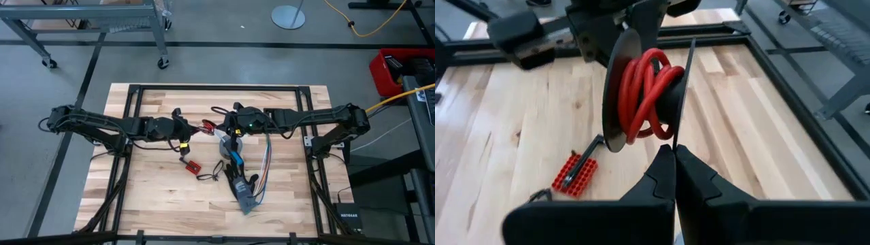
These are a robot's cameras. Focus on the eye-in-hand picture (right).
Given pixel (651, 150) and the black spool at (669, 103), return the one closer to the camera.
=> The black spool at (669, 103).
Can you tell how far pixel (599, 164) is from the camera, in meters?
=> Roughly 0.37 m.
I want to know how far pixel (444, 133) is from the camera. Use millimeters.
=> Roughly 395 mm.
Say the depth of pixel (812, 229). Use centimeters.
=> Roughly 3 cm.
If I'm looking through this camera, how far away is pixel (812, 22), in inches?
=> Roughly 51 in.
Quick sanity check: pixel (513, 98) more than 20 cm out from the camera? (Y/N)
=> Y.
